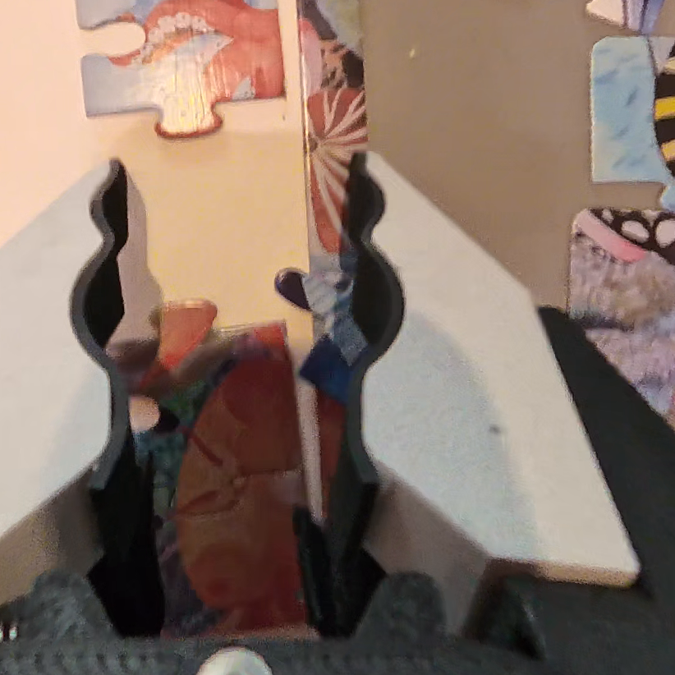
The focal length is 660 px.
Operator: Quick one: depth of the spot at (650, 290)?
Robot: 167 mm.
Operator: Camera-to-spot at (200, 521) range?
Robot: 157 mm.
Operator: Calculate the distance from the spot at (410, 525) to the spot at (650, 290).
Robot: 118 mm.
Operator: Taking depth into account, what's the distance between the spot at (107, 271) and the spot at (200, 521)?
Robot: 78 mm.
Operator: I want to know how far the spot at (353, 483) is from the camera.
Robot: 77 mm.
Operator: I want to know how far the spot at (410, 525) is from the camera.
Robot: 73 mm.
